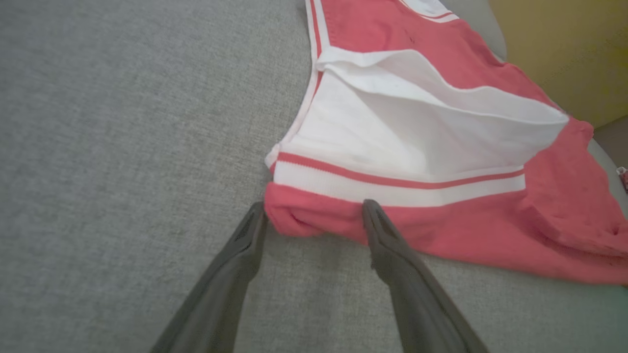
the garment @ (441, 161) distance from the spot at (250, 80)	4.6 inches.
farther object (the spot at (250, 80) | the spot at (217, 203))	The spot at (250, 80).
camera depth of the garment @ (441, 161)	5.5 inches.
